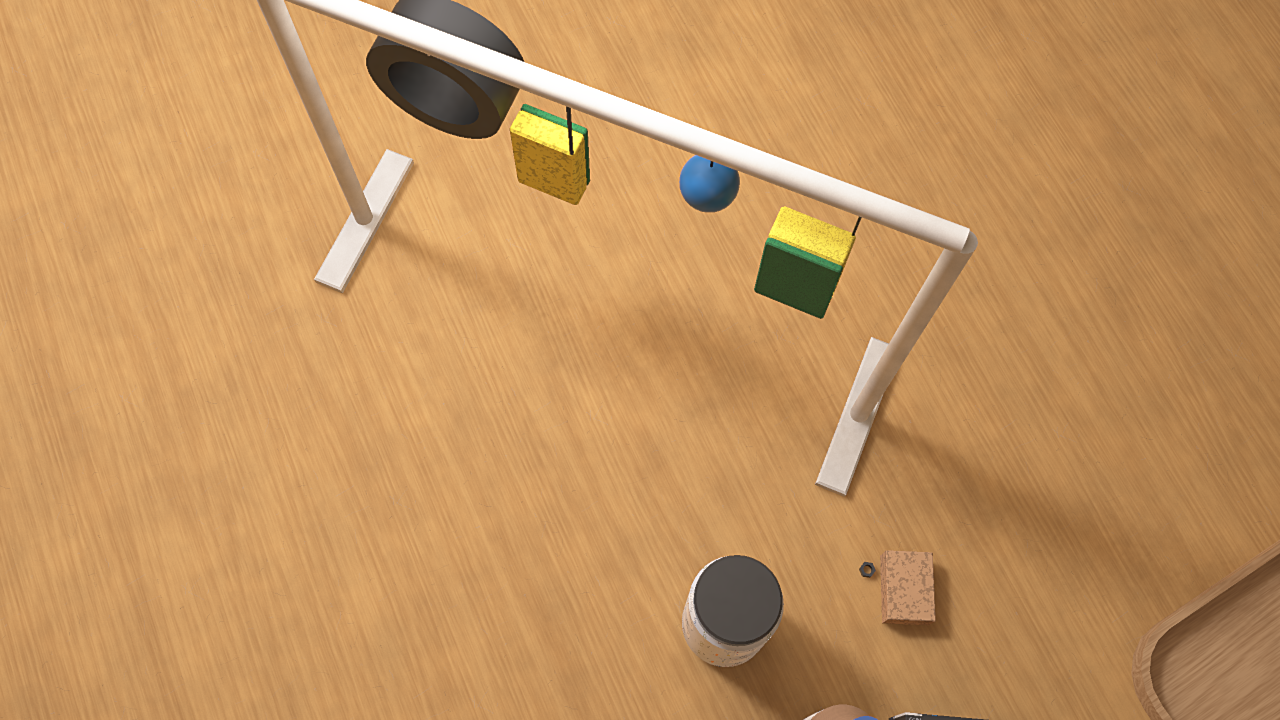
How far back from the lens is pixel (454, 123)? Give it in cm. Answer: 97.4 centimetres.
How far back from the lens is the ball seen at (708, 185)? Give it in cm. Answer: 86.9 centimetres.
How far back from the lens is the sponge seen at (803, 262)? Give it in cm. Answer: 87.6 centimetres.
How far back from the lens is pixel (717, 578)? Give it in cm. Answer: 99.5 centimetres.
How far back from the lens is the jar seen at (732, 610)? Give it in cm. Answer: 98.7 centimetres.
